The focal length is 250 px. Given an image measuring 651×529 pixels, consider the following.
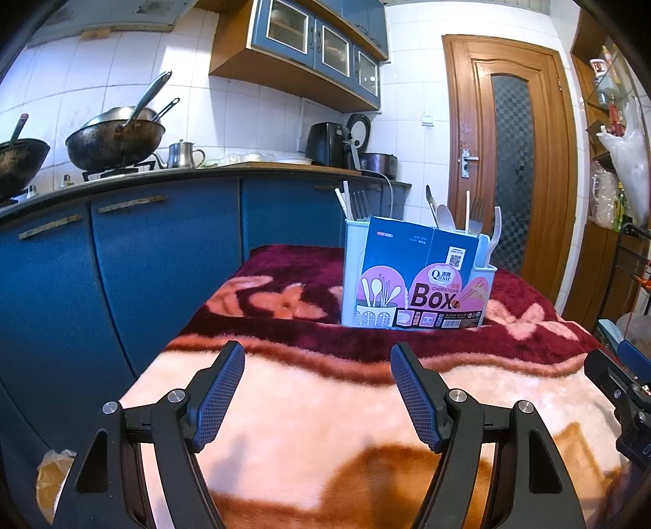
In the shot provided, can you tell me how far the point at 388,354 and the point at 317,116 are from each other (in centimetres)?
161.9

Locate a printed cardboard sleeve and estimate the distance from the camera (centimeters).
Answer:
[419, 280], 24.5 centimeters

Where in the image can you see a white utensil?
[496,232]

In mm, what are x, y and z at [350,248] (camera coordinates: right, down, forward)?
(32, -31, 257)

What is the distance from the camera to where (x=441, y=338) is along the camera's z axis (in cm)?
24.5

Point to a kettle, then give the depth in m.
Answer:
(183, 154), 0.771 m

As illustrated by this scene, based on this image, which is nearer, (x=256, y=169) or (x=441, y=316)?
(x=441, y=316)

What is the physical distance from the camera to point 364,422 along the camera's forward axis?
0.494ft

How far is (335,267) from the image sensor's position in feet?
1.482

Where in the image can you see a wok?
(116,138)

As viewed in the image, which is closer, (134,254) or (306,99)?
(134,254)

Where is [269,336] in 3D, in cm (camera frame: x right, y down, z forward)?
(-5.1, 5.9, 24.5)

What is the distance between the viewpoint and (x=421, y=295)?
0.250 m

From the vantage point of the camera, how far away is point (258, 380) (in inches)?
7.37

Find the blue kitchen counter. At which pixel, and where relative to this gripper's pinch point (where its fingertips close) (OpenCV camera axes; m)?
(162, 179), offset (-0.328, -0.242, 0.289)

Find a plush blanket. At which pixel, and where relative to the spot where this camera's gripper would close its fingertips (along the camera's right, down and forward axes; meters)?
(325, 427), offset (0.004, 0.065, 0.018)

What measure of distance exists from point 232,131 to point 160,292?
89.4cm

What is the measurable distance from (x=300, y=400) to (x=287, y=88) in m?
1.476

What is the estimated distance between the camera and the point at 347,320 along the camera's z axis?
11.01 inches

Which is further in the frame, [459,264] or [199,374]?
[459,264]

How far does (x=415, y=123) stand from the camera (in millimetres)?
1323

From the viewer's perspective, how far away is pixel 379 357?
215 mm

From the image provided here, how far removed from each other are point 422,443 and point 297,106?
1.602 m
